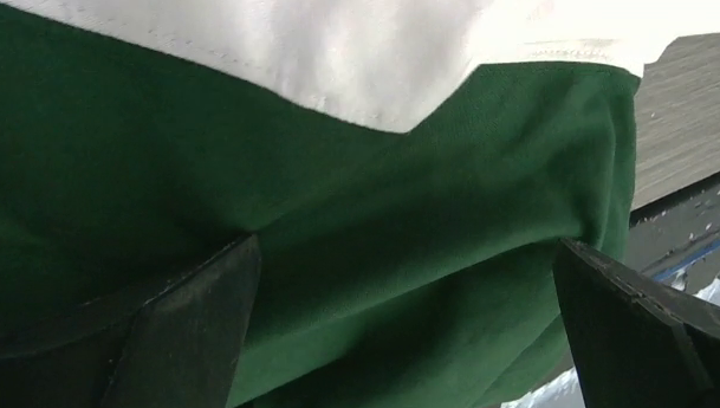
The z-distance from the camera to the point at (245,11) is 111 mm.
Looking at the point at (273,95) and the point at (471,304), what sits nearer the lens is the point at (273,95).
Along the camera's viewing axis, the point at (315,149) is 131 mm out.
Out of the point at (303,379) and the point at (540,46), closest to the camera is the point at (540,46).
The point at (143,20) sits 105 mm from the camera.
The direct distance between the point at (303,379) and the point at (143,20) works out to 133 mm.
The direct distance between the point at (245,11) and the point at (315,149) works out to 37 mm.
